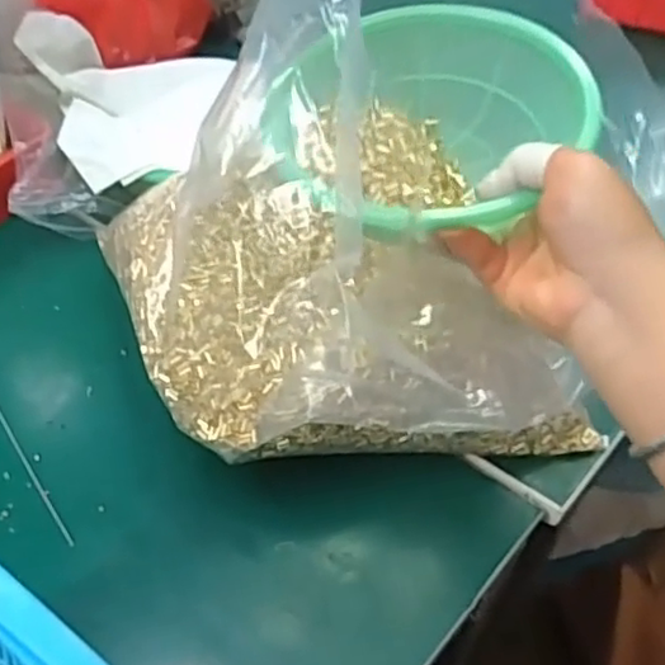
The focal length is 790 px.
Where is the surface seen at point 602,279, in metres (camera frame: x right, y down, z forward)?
(0.110, -0.021, 0.347)

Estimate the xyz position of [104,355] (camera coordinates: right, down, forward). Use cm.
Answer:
(-15.4, 1.6, 51.8)

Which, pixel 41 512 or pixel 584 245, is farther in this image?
pixel 41 512

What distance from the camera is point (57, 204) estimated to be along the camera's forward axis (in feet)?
1.892

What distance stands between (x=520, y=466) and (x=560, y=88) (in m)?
0.207

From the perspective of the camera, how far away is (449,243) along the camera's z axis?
38.1 cm

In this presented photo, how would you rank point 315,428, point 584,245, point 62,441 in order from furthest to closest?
point 62,441
point 315,428
point 584,245

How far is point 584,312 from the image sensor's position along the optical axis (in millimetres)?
354

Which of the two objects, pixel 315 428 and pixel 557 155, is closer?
pixel 557 155

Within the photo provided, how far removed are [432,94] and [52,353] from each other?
0.964 feet

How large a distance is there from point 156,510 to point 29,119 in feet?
1.115

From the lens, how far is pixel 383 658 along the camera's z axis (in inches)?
18.40

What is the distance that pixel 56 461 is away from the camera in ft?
1.502

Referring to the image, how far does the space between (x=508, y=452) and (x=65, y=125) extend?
403mm

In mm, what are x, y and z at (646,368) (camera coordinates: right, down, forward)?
(124, 15, 337)

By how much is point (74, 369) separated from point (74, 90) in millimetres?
240

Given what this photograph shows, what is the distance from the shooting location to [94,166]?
575 millimetres

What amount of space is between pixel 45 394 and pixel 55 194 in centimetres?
17.1

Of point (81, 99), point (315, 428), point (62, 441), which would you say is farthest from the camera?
point (81, 99)

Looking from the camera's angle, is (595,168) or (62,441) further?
(62,441)

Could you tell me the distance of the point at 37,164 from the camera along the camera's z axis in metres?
0.588

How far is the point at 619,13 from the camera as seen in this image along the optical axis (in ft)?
2.811

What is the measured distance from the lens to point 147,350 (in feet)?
1.409
